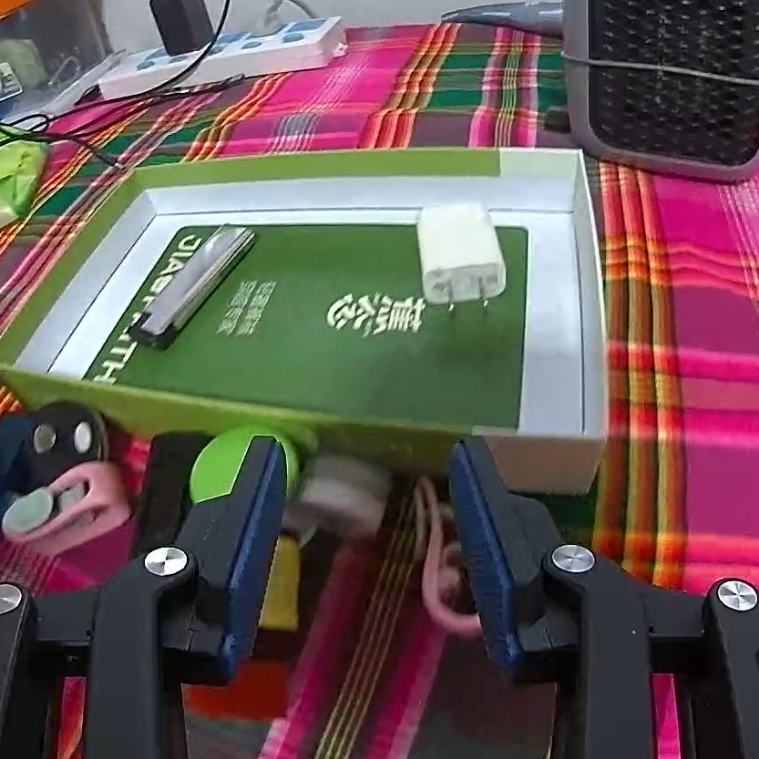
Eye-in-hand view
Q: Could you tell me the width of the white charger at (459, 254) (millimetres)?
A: Somewhere near 32 millimetres.
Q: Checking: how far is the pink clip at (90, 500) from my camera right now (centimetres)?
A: Maybe 16.7 centimetres.
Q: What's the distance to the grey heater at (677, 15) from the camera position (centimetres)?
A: 19.9 centimetres, roughly.
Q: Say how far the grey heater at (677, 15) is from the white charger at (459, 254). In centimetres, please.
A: About 15.4 centimetres apart.
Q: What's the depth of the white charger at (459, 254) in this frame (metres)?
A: 0.216 metres, roughly.
